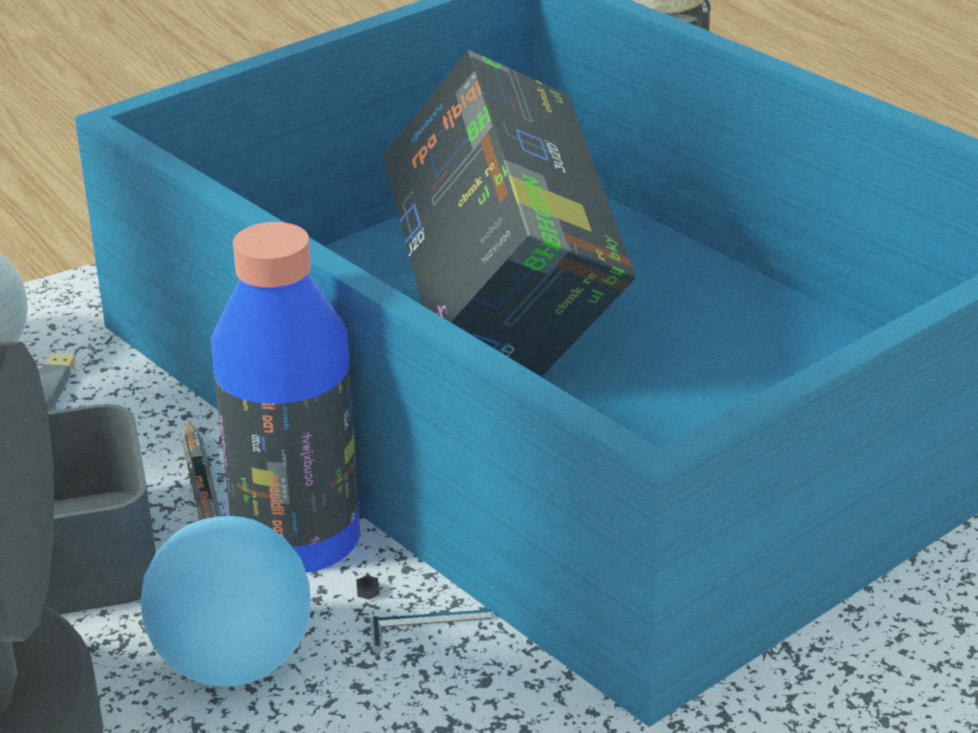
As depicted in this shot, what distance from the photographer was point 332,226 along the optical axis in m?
1.073

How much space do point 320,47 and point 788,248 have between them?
265 mm

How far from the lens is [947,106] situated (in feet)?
10.096

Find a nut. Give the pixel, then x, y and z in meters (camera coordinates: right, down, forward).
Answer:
[368, 587], at (-0.051, 0.094, 0.829)

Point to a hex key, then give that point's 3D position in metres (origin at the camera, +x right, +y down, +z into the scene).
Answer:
[421, 619], at (-0.028, 0.105, 0.806)

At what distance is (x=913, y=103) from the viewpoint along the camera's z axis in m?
3.088

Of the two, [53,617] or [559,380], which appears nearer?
[53,617]

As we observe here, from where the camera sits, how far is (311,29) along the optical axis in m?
3.380

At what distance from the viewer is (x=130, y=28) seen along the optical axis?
3397 mm

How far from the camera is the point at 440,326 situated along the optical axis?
2.549 feet

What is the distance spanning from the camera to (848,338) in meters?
0.985

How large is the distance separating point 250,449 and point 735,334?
29.4cm

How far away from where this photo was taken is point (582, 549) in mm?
744

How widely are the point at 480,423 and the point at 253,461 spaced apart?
0.343 feet

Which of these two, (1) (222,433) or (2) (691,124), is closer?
(1) (222,433)

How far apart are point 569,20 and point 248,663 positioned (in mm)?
476

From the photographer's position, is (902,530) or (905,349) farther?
(902,530)

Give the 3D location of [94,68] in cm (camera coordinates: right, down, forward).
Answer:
(-65.9, -49.8, 325.6)

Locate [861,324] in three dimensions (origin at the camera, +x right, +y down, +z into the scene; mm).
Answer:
(190, -22, 996)
